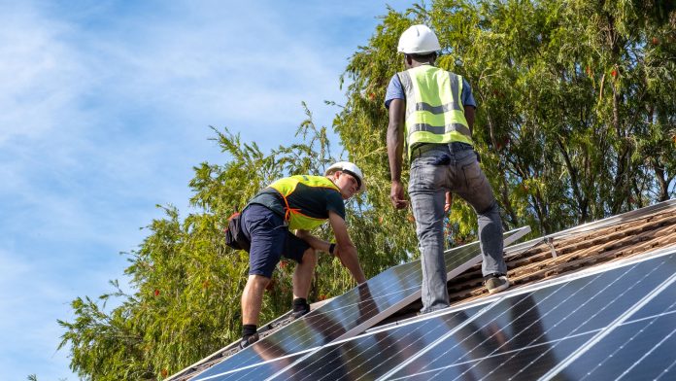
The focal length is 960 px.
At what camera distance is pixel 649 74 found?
77.6ft

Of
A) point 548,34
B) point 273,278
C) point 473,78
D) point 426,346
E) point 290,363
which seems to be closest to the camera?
point 426,346

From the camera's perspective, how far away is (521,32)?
26.0 metres

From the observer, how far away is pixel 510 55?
2542 cm

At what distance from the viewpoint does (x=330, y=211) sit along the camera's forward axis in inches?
327

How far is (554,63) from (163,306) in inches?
478

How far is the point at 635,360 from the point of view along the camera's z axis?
3.34m

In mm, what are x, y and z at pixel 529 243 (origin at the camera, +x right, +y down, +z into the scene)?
(1716, 473, 8562)

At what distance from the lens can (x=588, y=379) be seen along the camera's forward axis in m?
3.35

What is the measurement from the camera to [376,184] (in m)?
18.4

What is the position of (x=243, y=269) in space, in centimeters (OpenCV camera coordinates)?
(-174, 146, 1762)

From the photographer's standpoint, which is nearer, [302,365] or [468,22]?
[302,365]

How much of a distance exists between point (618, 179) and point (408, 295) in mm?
19345

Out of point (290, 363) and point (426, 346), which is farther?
point (290, 363)

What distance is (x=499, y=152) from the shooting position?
24219mm

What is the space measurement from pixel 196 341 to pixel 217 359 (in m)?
9.74

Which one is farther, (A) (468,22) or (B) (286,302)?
(A) (468,22)

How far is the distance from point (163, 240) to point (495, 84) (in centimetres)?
962

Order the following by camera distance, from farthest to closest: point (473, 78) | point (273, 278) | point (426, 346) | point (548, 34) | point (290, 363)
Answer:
1. point (548, 34)
2. point (473, 78)
3. point (273, 278)
4. point (290, 363)
5. point (426, 346)

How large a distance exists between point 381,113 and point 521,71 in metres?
4.58

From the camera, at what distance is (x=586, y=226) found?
8.84 m

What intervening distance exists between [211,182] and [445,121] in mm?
12966

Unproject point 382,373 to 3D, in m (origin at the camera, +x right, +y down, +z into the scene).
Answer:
(0.22, 0.90, 4.69)
